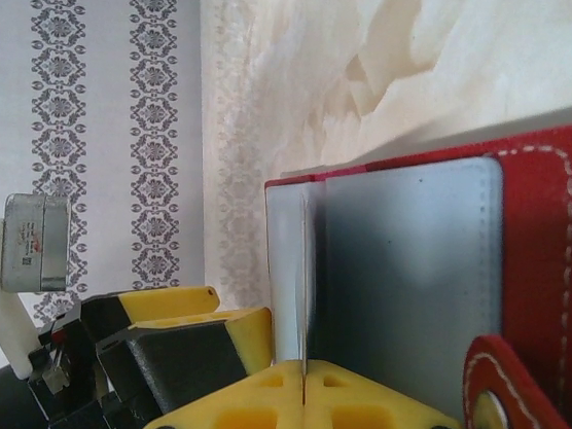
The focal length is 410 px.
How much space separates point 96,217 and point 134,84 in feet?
0.700

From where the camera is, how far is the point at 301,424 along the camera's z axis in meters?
0.063

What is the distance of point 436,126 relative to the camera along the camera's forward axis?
0.279ft

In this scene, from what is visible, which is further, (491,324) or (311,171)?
(311,171)

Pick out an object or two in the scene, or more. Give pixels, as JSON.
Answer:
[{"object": "thin sheet", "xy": [300, 276]}]

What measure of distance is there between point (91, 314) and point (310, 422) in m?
0.222

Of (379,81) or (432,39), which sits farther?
(379,81)

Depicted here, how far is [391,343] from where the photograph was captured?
0.297 feet

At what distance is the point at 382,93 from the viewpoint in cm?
10.7

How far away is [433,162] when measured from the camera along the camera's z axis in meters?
0.077

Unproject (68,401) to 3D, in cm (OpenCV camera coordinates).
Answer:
(-8.9, 7.7, 16.6)

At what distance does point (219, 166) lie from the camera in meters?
0.419

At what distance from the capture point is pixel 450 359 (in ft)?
0.237

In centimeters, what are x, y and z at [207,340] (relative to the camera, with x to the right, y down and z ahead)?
(-3.1, 4.9, 15.7)

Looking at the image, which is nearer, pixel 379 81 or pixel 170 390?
pixel 379 81

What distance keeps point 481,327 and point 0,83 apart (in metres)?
0.716

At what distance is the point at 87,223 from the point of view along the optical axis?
2.007 ft

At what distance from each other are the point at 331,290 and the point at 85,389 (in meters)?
0.129
